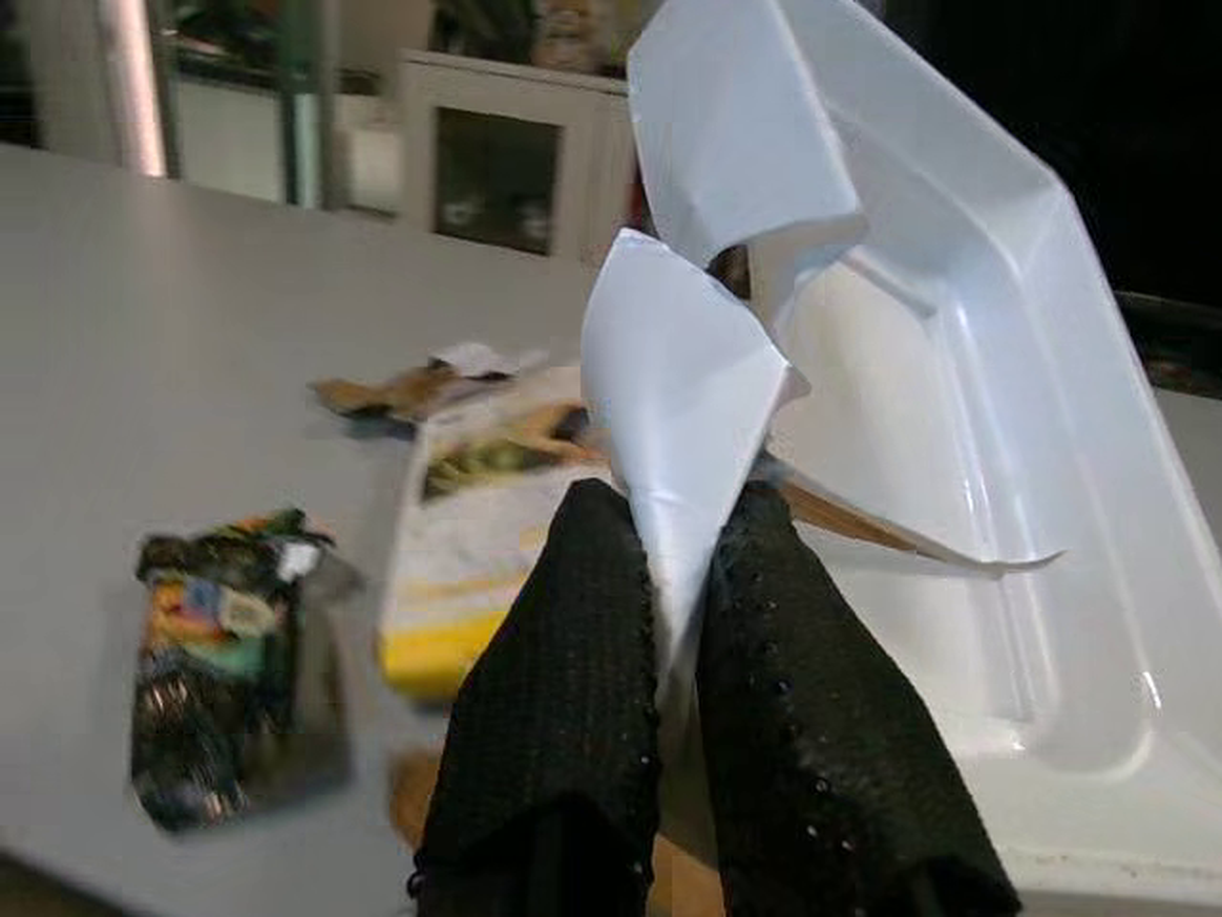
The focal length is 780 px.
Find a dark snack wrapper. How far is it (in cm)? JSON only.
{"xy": [235, 711], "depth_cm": 21.7}
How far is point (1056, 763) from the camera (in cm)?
14.7
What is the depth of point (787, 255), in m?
0.097
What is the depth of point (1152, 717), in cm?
15.1
